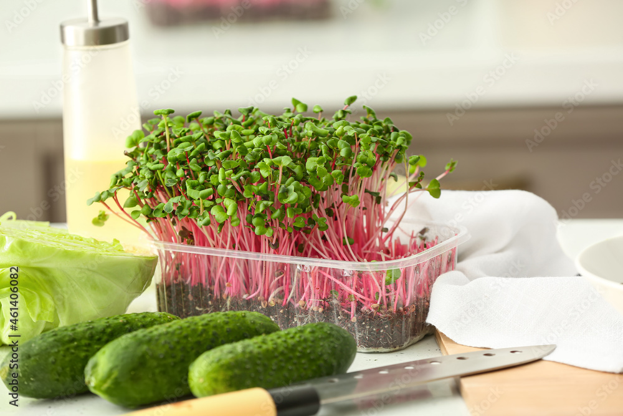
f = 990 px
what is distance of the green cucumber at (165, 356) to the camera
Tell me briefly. The green cucumber at (165, 356) sits about 18.3 inches away.
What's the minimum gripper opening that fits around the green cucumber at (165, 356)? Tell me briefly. Somewhere near 1.3 inches.
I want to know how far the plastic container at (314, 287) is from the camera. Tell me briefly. 21.3 inches, roughly.
